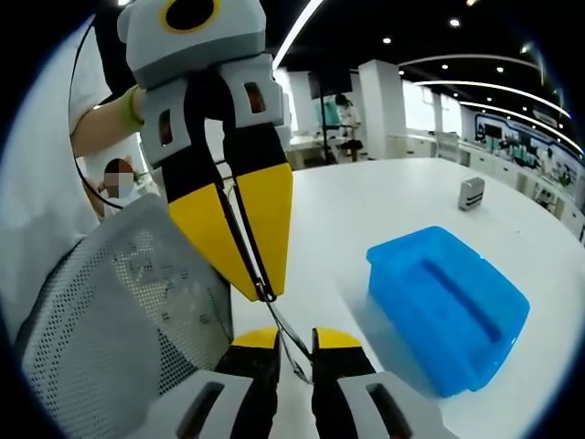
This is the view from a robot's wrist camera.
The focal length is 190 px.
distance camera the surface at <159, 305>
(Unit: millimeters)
143
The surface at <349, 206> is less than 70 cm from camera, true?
yep
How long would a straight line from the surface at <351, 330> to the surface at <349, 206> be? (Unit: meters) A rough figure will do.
0.28
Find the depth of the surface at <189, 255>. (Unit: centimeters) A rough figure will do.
21
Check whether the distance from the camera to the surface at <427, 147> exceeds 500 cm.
nope
